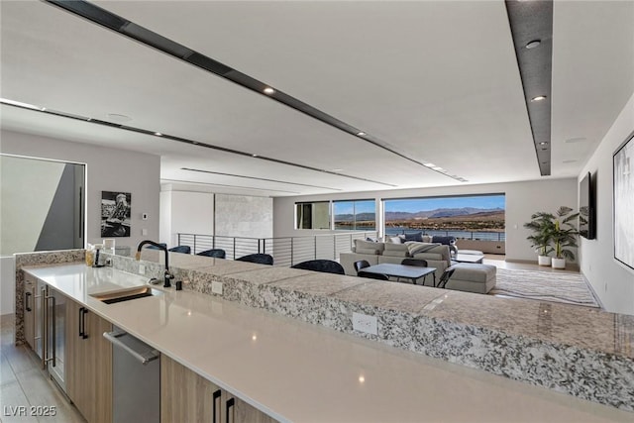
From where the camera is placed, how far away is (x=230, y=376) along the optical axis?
1.06 m

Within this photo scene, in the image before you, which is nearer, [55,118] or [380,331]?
[380,331]

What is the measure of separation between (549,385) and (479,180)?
28.8 ft

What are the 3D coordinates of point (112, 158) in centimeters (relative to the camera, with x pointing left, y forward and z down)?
(322, 492, -83)

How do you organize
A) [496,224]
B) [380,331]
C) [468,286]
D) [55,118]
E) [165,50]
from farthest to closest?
[496,224] → [468,286] → [55,118] → [165,50] → [380,331]

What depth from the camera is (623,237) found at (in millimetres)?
3000

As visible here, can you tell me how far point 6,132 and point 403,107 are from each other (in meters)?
4.82

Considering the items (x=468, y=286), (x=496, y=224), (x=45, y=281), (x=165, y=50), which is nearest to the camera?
(x=165, y=50)

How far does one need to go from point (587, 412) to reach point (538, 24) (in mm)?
1948

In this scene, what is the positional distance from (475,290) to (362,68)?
14.8 ft

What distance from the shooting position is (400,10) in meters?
1.65

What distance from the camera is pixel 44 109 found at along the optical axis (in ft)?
10.4

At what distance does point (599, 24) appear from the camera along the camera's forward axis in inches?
69.2

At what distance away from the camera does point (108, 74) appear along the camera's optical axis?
2402 millimetres

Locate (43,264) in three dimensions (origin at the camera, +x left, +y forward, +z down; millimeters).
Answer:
(3127, 3566, 599)

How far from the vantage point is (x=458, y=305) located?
1.27 m

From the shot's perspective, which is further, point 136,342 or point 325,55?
point 325,55

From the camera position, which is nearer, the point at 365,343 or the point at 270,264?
the point at 365,343

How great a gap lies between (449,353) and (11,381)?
3.50 meters

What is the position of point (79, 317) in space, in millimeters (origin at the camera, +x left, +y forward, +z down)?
(1583, 2084, 707)

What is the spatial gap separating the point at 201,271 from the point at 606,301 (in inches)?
202

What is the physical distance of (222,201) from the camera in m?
11.4

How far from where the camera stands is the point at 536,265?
27.7ft
